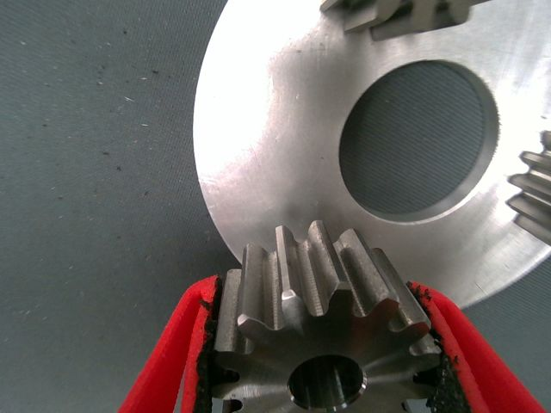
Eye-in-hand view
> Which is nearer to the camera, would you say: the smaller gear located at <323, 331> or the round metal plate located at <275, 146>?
I'd say the smaller gear.
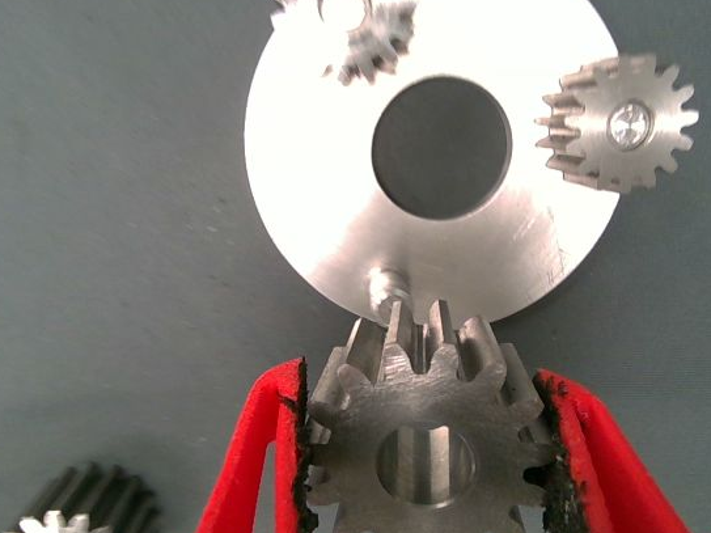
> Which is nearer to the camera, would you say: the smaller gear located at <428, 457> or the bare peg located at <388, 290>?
I'd say the smaller gear.
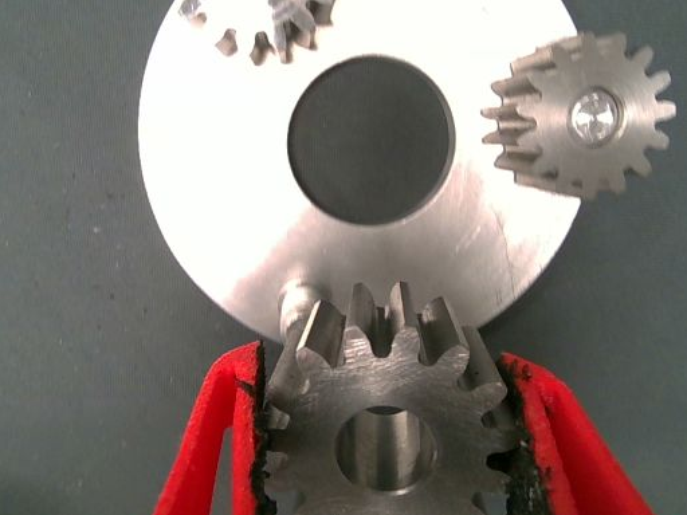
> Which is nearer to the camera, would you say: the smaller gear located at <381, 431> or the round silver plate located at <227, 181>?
I'd say the smaller gear.
